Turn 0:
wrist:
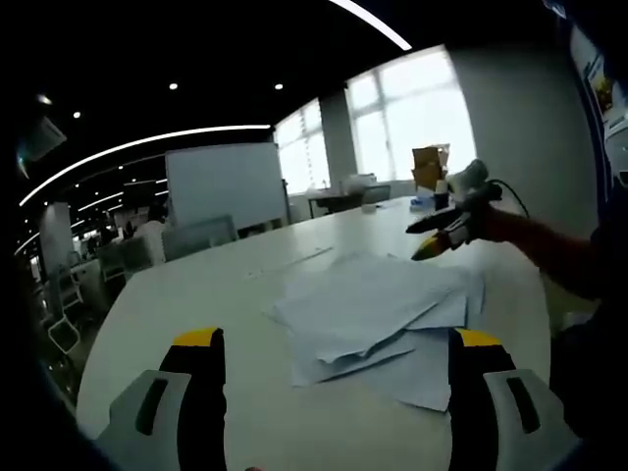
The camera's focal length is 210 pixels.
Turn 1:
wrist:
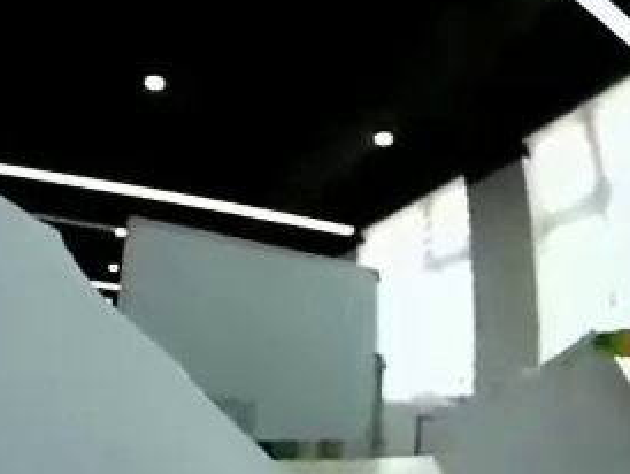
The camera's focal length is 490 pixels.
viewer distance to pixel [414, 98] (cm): 326.7
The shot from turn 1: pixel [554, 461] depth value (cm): 33.2
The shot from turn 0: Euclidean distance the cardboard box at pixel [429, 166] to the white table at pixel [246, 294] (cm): 156.9
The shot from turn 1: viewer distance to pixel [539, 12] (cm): 238.1
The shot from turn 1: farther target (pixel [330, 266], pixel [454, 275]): pixel [454, 275]
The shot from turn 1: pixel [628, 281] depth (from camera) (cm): 232.8
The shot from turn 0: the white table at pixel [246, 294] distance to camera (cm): 39.7
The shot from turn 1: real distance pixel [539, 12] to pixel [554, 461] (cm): 276.4
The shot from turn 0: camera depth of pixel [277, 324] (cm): 28.7
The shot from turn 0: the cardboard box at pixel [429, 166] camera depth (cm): 144.6
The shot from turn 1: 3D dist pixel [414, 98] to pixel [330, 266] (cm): 206.1
